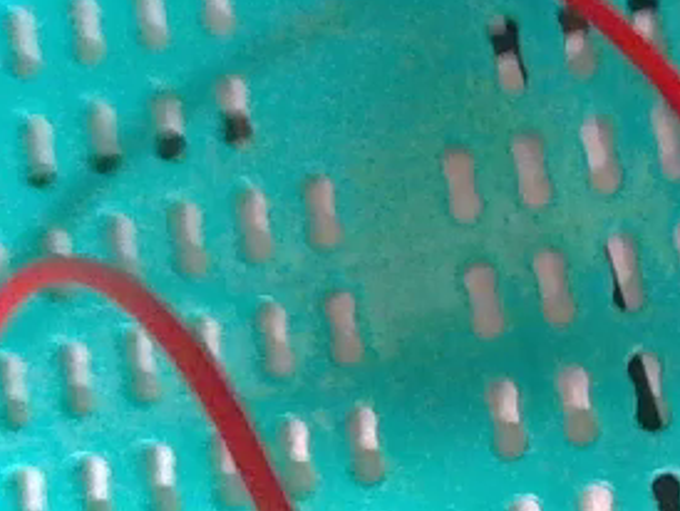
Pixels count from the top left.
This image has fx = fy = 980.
Tell me how far into the scene the teal basket at (21, 68) sits, measured from the camera.
Options: 1.9 centimetres | 7.0 centimetres | 3.6 centimetres | 13.5 centimetres

13.5 centimetres

I'd like the distance from the camera to point (147, 241).
Options: 18.3 centimetres | 13.0 centimetres

13.0 centimetres

Find the depth of point (318, 231).
Options: 22.9 centimetres | 12.6 centimetres

12.6 centimetres

Quick one: depth of point (661, 45)?
Options: 7.2 centimetres | 12.0 centimetres

12.0 centimetres

How far is point (661, 45) to the teal basket at (21, 68)?
Options: 2.1 centimetres | 8.3 centimetres | 4.2 centimetres | 16.6 centimetres

8.3 centimetres

Tell me the distance between point (157, 388) and point (351, 288).
Options: 1.6 centimetres | 0.9 centimetres | 2.8 centimetres

2.8 centimetres

What is the distance between point (318, 231) and point (147, 241), measured point to point?

2.2 centimetres.

How far is point (611, 254) from me, looking through this camera?
Options: 11.9 centimetres | 7.0 centimetres

11.9 centimetres

